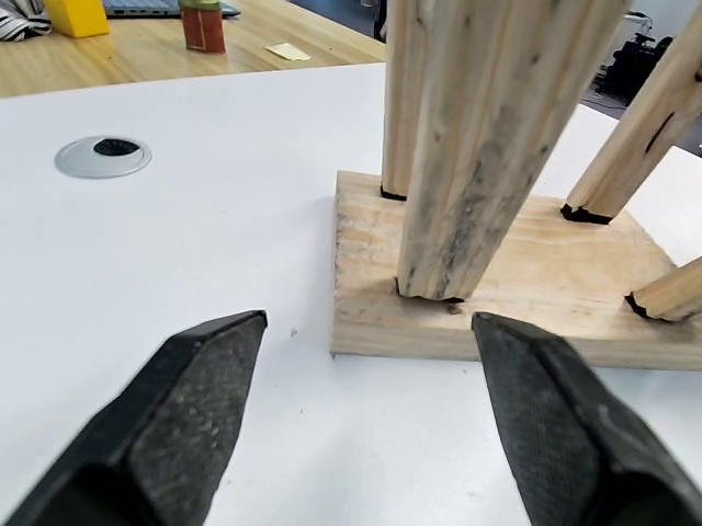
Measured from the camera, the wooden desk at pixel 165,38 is 47.5 centimetres away.
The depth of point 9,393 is 12.7 centimetres.
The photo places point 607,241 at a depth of 23.0 centimetres.
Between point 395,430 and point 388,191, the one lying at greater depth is point 388,191.
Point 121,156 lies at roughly 24.2 centimetres from the camera.
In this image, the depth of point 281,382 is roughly 14.7 centimetres.
